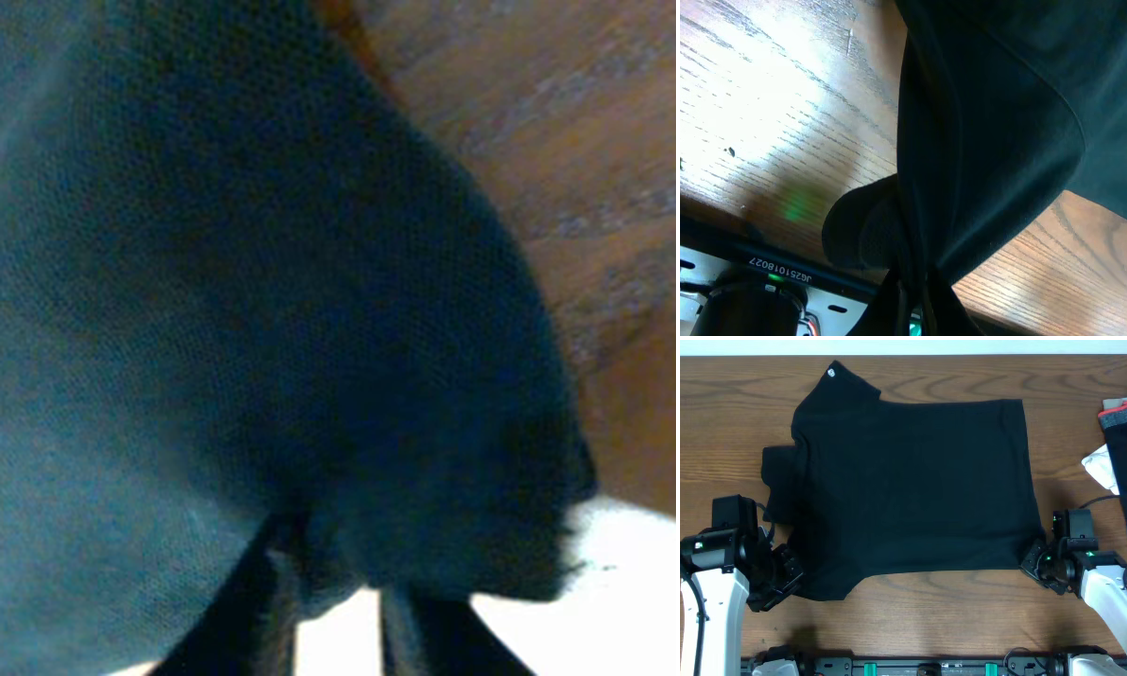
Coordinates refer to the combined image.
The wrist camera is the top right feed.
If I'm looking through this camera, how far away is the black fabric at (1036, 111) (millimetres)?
About 189 millimetres from the camera.
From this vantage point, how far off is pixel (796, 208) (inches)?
Around 8.7 inches.
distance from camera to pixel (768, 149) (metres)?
It's roughly 0.195 metres from the lens.
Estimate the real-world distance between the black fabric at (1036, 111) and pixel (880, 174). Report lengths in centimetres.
About 11.0 centimetres apart.
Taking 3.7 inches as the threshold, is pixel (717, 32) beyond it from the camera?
Yes.
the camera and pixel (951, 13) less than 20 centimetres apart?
Yes.
